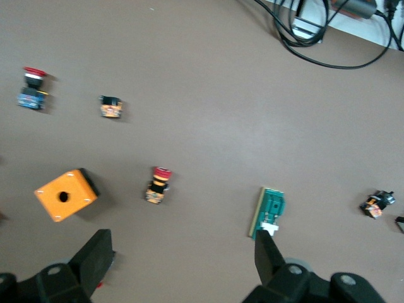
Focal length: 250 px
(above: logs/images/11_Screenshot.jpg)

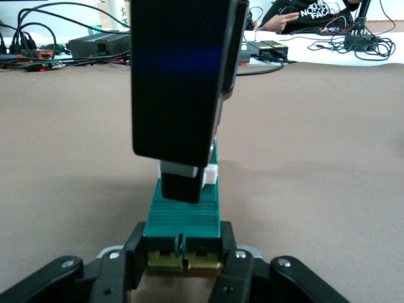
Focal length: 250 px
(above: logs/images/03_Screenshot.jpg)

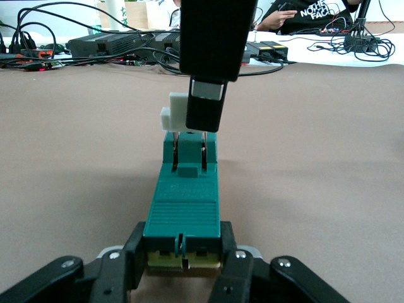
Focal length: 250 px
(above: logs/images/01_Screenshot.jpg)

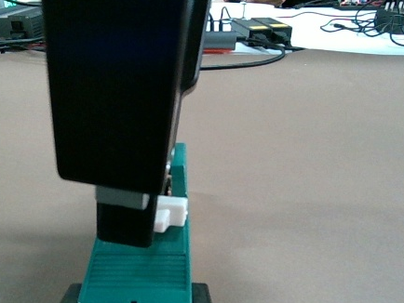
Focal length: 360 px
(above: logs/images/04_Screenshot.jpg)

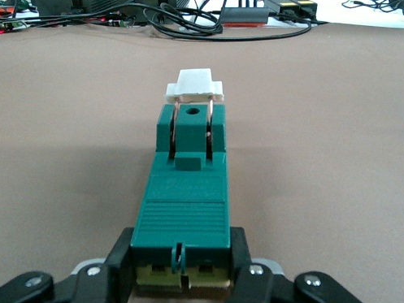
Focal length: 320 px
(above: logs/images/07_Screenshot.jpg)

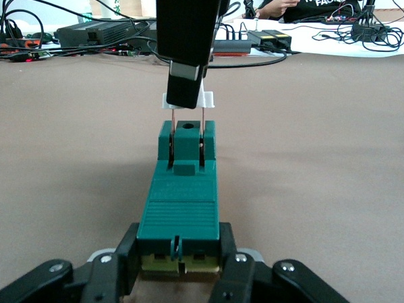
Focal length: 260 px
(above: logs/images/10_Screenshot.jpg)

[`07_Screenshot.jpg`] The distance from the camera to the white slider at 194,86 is 21.0 centimeters.
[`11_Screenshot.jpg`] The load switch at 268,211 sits 53.0 centimeters from the camera.
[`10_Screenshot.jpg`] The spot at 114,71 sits 50.0 centimeters from the camera.
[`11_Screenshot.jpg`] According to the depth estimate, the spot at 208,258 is 56.6 centimeters from the camera.
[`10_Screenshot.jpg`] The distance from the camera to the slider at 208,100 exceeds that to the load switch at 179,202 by 4.7 centimeters.
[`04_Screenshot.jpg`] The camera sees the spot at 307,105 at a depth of 40.6 centimeters.
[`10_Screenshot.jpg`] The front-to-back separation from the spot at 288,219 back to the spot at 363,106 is 16.2 centimeters.
